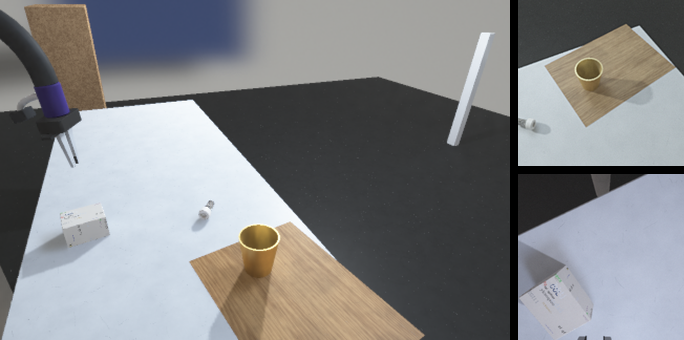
Query: The box at pixel (559, 303) and point (567, 236): which of them is farther from the lens?
Result: point (567, 236)
Query: How far into the scene is point (546, 199), counting from the camera?
Result: 107.3 cm
Query: quick check: point (539, 192) or point (642, 202) closer to cam?
Result: point (642, 202)
Query: depth from camera for point (621, 211)
Result: 25.0 cm
Query: Depth of point (677, 321) from the viewer?
Result: 28.0 cm
Query: Please estimate how far point (546, 199) lies from the box at pixel (559, 303).
Result: 101.6 cm
